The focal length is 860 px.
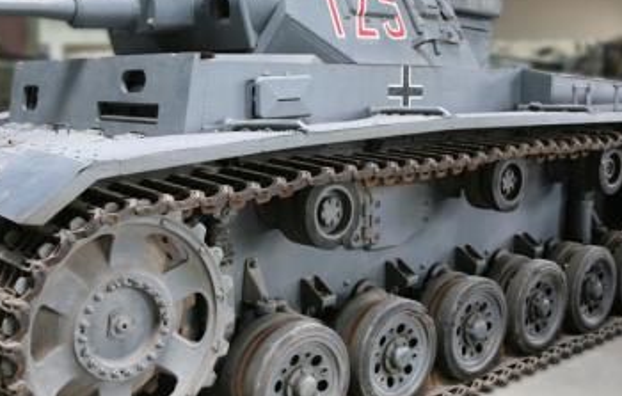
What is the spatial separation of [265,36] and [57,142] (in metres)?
1.58

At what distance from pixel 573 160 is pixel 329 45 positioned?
2.51m

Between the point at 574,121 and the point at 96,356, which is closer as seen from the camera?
the point at 96,356

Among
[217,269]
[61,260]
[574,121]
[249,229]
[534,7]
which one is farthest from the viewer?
[534,7]

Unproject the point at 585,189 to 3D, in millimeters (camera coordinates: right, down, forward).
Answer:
(2165, -71, 6950)

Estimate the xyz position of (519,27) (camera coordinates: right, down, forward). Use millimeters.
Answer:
(6754, -5535, 28322)

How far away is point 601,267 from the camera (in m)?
6.62

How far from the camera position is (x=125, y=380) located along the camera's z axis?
3.92 metres

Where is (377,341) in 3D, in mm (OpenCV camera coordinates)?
(375, 814, 4927)

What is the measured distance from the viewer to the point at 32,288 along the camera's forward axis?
3.41 metres

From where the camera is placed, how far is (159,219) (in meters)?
3.78

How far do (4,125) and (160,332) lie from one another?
3003 mm

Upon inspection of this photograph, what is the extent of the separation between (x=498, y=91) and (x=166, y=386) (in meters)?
3.28

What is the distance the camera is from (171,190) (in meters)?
3.92

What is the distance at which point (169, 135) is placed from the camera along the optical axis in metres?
4.37

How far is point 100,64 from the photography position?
526cm

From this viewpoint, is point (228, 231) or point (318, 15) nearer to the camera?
point (228, 231)

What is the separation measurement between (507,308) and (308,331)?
188 centimetres

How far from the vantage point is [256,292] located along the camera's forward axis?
15.7 feet

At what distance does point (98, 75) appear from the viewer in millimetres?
5270

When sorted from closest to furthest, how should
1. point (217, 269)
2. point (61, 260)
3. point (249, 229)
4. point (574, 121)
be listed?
point (61, 260) → point (217, 269) → point (249, 229) → point (574, 121)

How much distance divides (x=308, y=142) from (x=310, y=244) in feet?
2.37

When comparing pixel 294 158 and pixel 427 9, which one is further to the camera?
pixel 427 9
